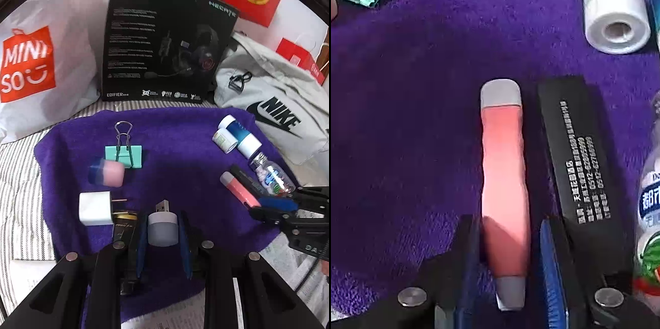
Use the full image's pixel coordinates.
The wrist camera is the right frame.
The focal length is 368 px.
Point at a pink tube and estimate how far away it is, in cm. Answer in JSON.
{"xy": [503, 182], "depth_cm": 12.7}
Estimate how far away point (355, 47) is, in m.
0.187
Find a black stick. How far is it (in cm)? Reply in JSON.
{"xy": [578, 158], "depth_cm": 12.9}
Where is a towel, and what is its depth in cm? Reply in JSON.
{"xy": [443, 62], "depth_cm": 17.2}
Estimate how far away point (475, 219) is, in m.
0.116
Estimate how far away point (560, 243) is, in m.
0.103
